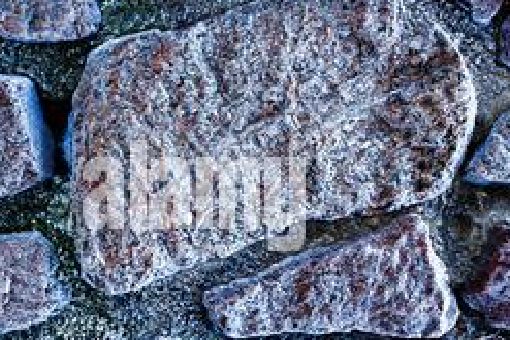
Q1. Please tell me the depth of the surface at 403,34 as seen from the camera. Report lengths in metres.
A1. I'd say 1.31 metres.

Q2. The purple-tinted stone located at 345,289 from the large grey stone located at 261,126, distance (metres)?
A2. Straight line: 0.18 metres.

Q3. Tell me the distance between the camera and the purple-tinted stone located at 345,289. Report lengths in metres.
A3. Depth: 1.35 metres.

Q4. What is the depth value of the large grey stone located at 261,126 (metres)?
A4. 1.31 metres, roughly.

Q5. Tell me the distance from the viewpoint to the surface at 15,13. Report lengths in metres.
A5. Roughly 1.31 metres.

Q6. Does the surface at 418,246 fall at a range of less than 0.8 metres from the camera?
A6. No

